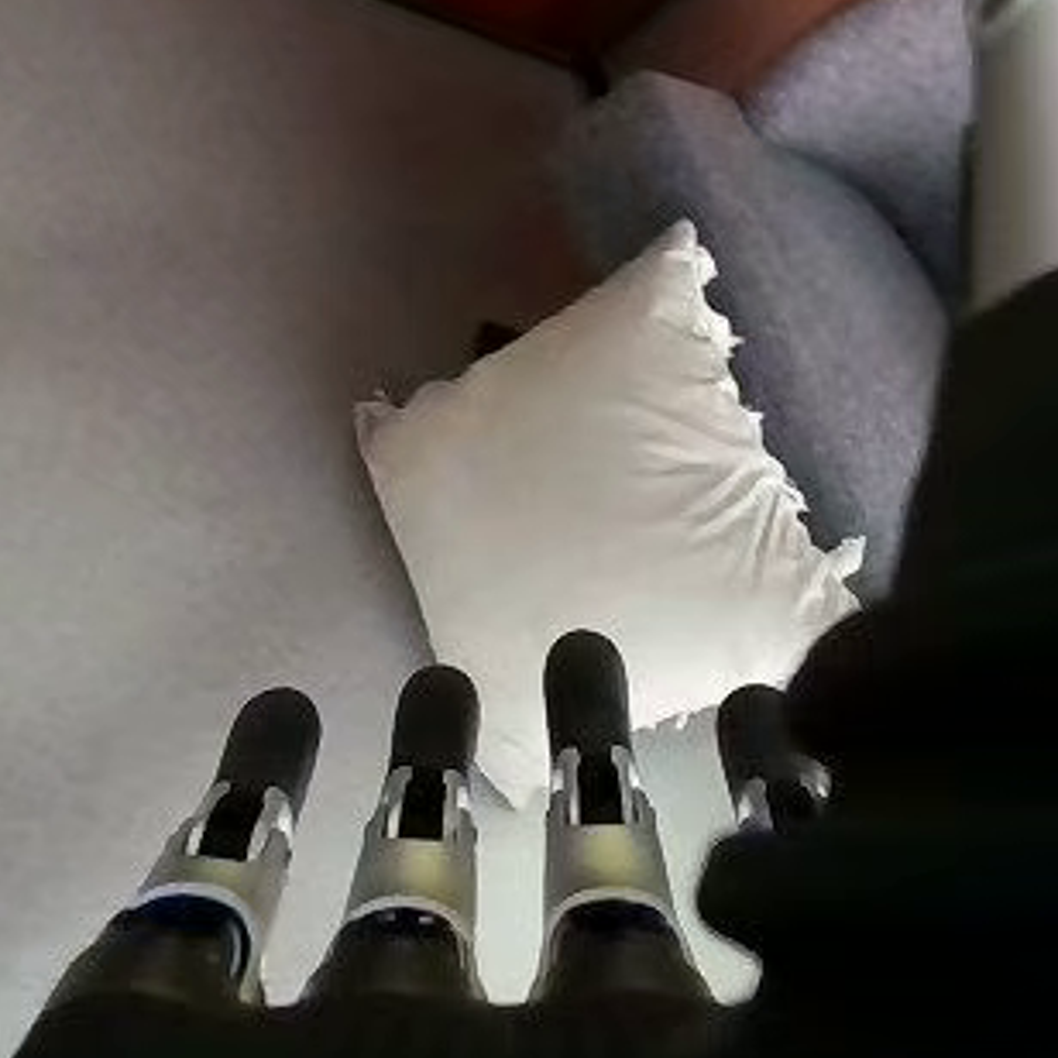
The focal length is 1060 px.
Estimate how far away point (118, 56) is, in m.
1.115
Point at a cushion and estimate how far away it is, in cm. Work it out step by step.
Pixel: (589, 482)
Edge pixels: (509, 347), (697, 710)
Span in the image = √((697 − 509)² + (710 − 347)²) = 409 px
True span ≈ 37.4 cm
Distance from the camera = focal length × true span / span in the image = 1060 × 37.4 / 409 = 96.9 cm
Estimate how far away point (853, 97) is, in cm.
122.8
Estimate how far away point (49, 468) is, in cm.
87.2
